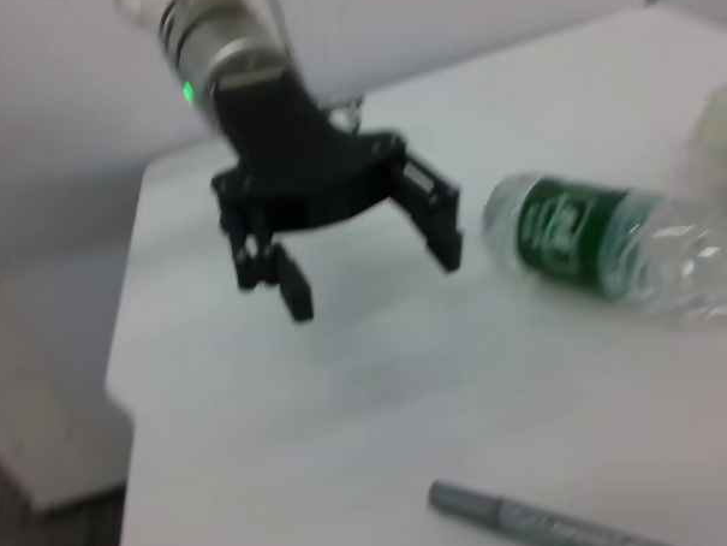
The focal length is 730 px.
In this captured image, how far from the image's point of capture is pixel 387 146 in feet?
1.12

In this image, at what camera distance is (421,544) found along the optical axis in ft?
1.02

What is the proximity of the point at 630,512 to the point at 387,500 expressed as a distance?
0.341 ft

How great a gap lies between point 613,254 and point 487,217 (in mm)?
86

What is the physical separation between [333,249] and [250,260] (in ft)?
0.72

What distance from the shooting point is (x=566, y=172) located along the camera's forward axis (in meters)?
0.54

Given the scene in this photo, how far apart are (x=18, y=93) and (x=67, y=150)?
74 mm

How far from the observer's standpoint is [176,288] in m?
0.55

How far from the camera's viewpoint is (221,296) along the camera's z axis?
520mm

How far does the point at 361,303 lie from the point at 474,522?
189 mm

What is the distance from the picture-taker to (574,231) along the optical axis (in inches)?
15.17

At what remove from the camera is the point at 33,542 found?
1329 millimetres

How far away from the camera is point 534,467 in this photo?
0.33 meters

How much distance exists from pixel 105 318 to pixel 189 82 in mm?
590

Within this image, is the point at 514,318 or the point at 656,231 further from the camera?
the point at 514,318

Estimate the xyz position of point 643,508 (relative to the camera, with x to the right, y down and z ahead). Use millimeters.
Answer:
(114, 96, 297)

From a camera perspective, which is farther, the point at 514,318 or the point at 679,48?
the point at 679,48

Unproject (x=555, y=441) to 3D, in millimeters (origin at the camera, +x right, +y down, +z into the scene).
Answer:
(89, 78, 336)

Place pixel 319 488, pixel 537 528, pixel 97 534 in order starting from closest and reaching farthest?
pixel 537 528 < pixel 319 488 < pixel 97 534

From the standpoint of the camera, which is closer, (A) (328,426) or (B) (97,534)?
(A) (328,426)

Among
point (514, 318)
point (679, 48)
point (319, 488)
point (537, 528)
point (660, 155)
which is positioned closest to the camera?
point (537, 528)

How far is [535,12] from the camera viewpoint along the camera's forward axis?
2.643 feet

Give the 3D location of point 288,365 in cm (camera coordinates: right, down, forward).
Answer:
(-4.4, 5.5, 43.4)
